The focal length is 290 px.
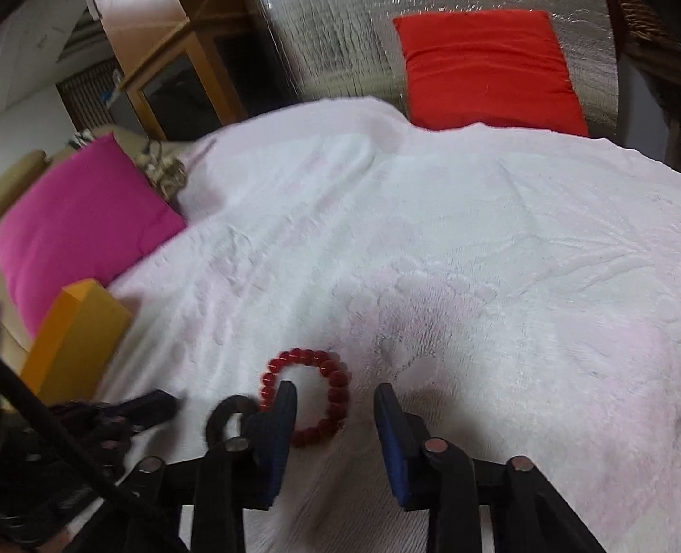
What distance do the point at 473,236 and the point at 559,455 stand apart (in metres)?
0.156

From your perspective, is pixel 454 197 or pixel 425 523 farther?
pixel 454 197

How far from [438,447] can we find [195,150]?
655 millimetres

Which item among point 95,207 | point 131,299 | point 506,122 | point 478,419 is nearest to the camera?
point 478,419

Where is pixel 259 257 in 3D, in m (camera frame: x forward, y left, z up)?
(0.262, 0.074, 0.019)

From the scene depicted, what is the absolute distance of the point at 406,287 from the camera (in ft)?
0.579

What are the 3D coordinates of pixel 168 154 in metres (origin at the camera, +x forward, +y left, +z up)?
(0.674, 0.479, 0.363)

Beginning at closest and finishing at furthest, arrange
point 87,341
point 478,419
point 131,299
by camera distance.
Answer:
point 478,419
point 87,341
point 131,299

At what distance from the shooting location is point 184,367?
19.2 cm

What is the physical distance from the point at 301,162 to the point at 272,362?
12.50 inches

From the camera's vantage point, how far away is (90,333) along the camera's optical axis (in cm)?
20.5

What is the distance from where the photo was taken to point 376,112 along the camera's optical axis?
1.409 feet

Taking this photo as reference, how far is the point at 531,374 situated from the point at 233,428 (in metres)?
0.164

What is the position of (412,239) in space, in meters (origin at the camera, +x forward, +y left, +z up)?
(0.215, -0.054, 0.028)

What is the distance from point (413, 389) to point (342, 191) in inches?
9.37

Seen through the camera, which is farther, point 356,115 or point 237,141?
point 237,141

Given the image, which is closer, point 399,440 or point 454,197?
point 399,440

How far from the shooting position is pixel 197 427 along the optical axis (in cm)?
15.3

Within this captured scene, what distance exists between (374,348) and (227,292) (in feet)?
0.466

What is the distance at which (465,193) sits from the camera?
0.815 ft

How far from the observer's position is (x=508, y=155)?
11.63 inches

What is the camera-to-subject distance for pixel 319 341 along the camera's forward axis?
0.555ft

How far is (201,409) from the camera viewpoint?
16.3cm
